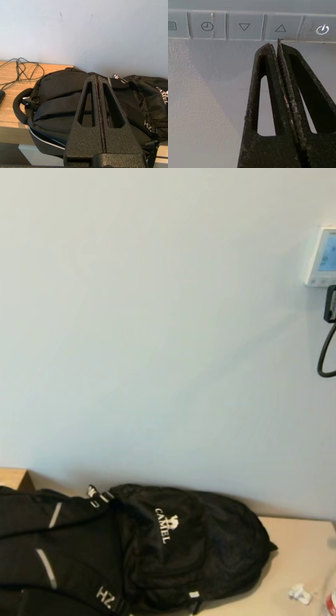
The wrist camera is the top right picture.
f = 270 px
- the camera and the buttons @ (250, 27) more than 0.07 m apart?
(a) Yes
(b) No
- (a)
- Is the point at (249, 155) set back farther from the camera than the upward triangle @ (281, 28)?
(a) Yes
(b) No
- (b)
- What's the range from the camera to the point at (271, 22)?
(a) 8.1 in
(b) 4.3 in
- (b)
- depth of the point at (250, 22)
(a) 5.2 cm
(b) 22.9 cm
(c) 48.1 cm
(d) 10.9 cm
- (d)
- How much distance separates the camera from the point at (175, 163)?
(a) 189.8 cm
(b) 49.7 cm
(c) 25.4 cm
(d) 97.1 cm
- (c)
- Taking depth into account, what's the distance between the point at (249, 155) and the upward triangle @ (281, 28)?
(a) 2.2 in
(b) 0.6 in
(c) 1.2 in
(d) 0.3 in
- (a)
